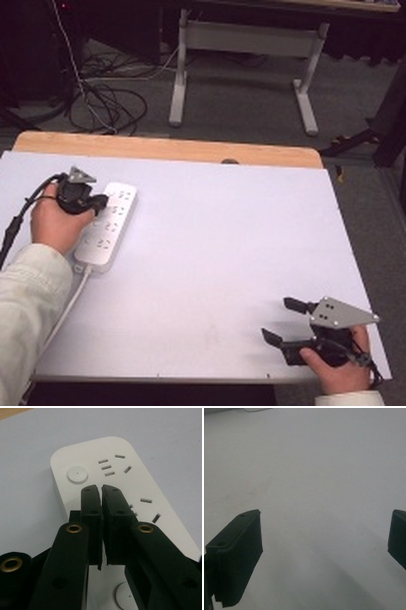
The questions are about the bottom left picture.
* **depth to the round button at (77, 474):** 0.13 m
